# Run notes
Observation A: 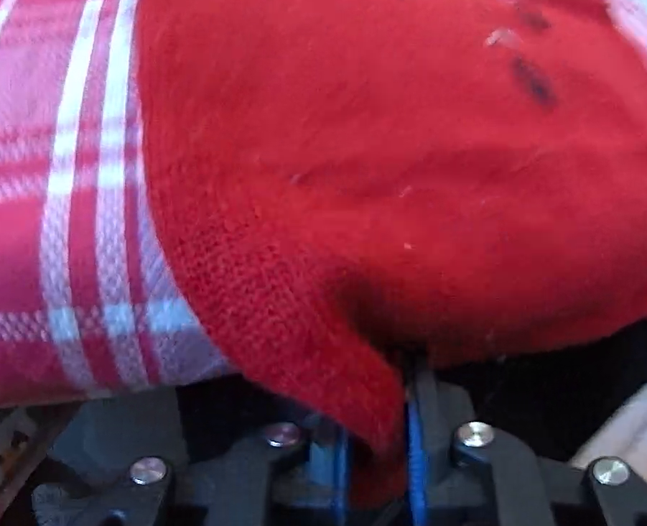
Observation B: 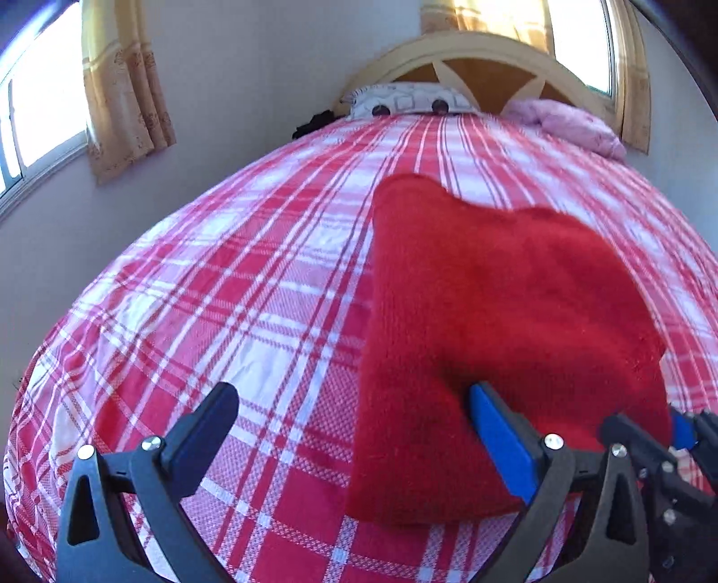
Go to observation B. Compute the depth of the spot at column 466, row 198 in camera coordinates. 31.2 cm
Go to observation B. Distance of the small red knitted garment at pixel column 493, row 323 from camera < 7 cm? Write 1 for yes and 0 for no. 0
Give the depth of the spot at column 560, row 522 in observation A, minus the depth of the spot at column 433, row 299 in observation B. -6.6 cm
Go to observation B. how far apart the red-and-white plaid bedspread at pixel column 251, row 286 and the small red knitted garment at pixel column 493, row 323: 19.7 cm
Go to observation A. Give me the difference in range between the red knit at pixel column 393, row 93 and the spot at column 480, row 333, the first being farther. 2.3 cm
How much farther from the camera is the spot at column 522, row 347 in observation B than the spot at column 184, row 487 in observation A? 4.1 cm
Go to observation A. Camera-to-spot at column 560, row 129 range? 16.1 cm
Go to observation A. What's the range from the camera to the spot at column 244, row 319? 8.7 cm
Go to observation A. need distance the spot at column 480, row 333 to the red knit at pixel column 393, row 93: 8.1 cm
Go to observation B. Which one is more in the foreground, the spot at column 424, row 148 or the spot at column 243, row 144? The spot at column 424, row 148
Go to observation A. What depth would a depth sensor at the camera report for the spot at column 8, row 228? 8.1 cm
